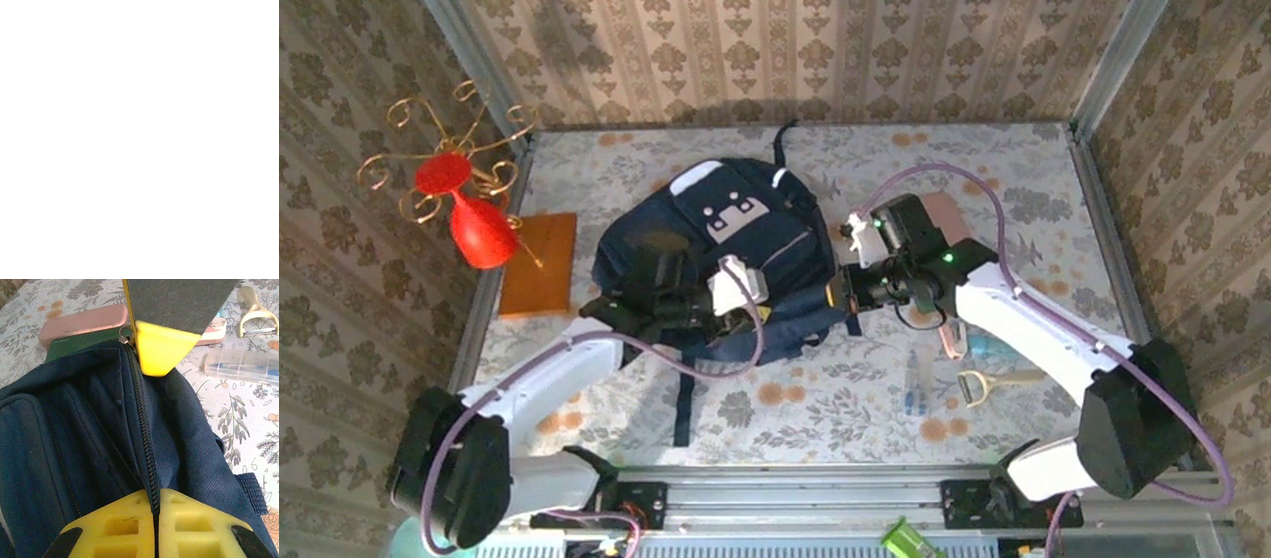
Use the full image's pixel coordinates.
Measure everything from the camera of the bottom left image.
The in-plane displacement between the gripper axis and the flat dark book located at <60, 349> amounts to 155 millimeters left and 11 millimeters up.
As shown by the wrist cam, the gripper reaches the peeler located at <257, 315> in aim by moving up.
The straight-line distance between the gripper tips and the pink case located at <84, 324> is 381 millimeters.
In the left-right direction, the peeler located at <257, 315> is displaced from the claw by 159 millimeters right.
